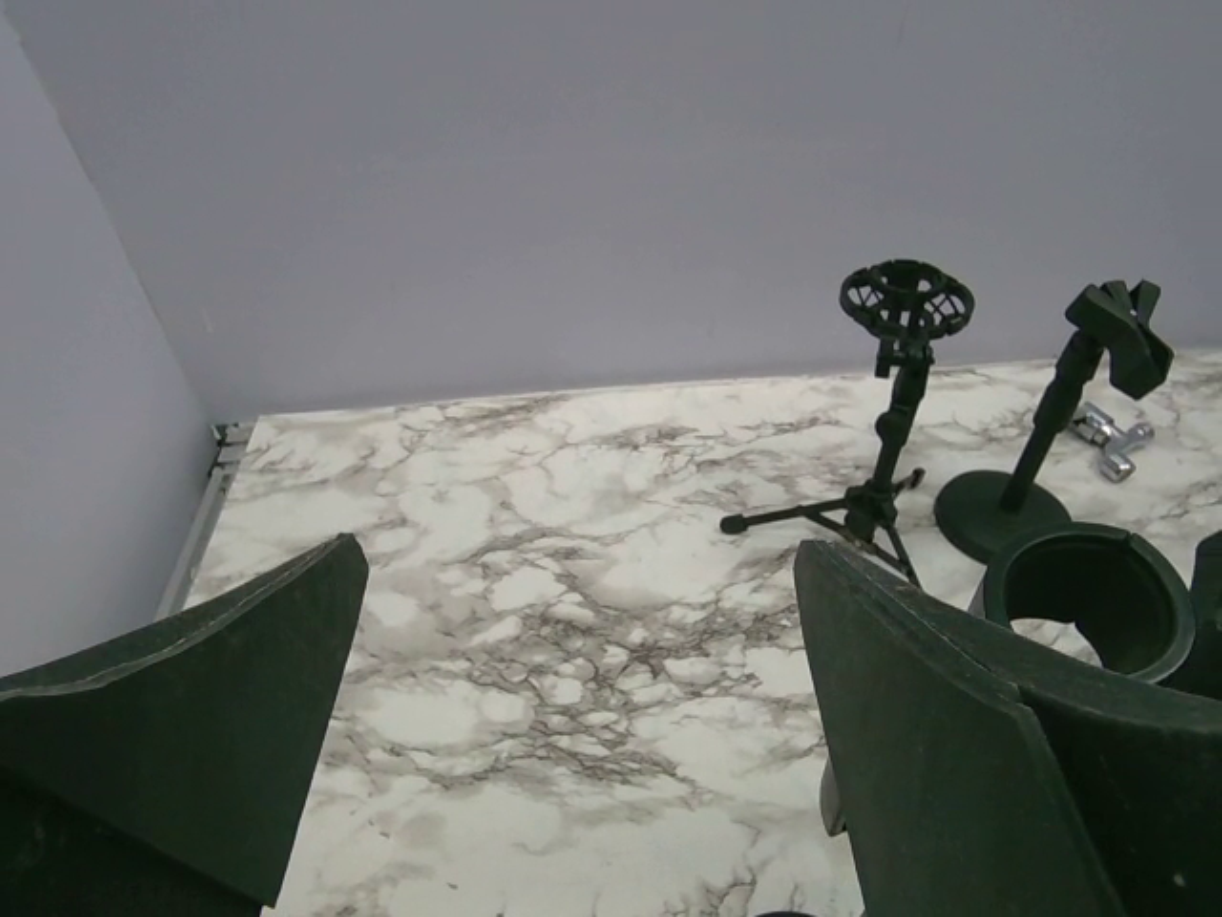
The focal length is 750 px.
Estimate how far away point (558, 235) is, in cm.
67.8
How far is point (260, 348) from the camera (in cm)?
71.8
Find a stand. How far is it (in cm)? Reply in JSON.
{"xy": [986, 507], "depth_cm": 62.7}
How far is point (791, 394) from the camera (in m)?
0.77
